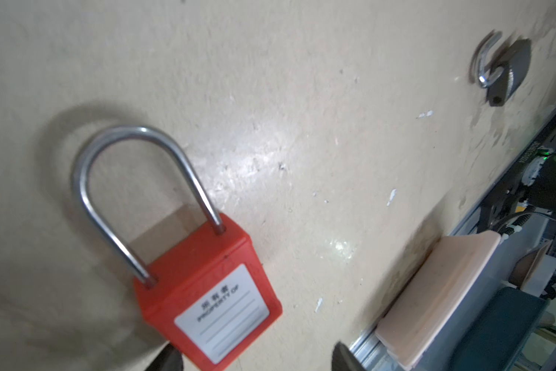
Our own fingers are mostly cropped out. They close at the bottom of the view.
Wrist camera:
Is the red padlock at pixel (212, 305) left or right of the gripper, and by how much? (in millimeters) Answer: left: 14 millimeters
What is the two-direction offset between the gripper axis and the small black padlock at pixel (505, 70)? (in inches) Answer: right: 6.9 inches, then up: 3.7 inches
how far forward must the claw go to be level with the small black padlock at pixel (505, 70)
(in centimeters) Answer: 13.4 centimeters
